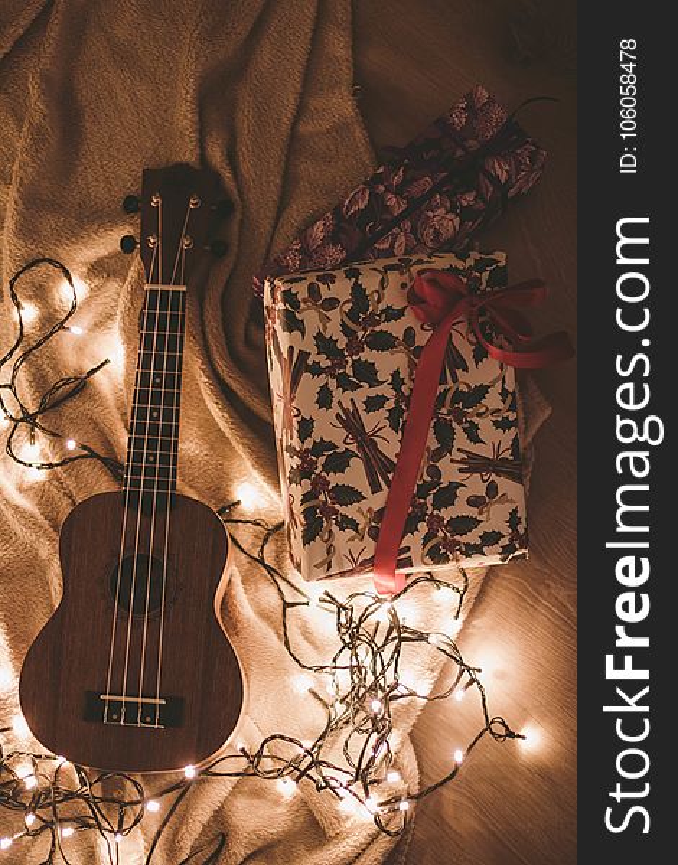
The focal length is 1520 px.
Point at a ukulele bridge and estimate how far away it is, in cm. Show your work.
Pixel: (133, 710)
Edges: (85, 707), (182, 714)
Span in the image = sqrt((182 - 85)**2 + (714 - 707)**2) = 97 px
Physical span ~ 8.4 cm
Depth = focal length * physical span / span in the image = 1520 * 8.4 / 97 = 131.6 cm
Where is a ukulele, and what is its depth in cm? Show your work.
Pixel: (144, 555)
Edges: (123, 767), (179, 166)
Span in the image = sqrt((179 - 123)**2 + (767 - 166)**2) = 604 px
Physical span ~ 53.0 cm
Depth = focal length * physical span / span in the image = 1520 * 53.0 / 604 = 133.4 cm
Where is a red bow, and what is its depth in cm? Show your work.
Pixel: (443, 313)
Edges: (377, 590), (501, 290)
Span in the image = sqrt((501 - 377)**2 + (590 - 290)**2) = 325 px
Physical span ~ 27.8 cm
Depth = focal length * physical span / span in the image = 1520 * 27.8 / 325 = 130.0 cm
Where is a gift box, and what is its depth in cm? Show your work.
Pixel: (368, 414)
Edges: (362, 264), (423, 570)
Span in the image = sqrt((423 - 362)**2 + (570 - 264)**2) = 312 px
Physical span ~ 26.8 cm
Depth = focal length * physical span / span in the image = 1520 * 26.8 / 312 = 130.6 cm
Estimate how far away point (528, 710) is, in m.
1.42
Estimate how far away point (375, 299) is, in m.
1.31
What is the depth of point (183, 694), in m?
1.32
